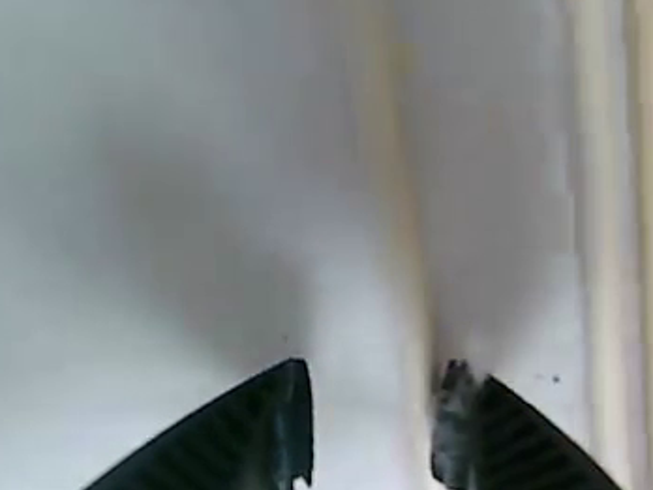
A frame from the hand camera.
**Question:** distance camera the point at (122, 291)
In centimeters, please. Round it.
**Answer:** Approximately 15 cm

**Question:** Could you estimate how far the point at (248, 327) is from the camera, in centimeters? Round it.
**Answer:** Approximately 15 cm

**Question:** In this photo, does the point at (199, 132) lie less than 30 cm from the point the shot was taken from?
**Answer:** Yes

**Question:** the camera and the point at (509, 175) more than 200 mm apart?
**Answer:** No

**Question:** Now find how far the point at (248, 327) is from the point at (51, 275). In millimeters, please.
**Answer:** Approximately 34 mm

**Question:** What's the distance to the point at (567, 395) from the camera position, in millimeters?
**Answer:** Approximately 154 mm

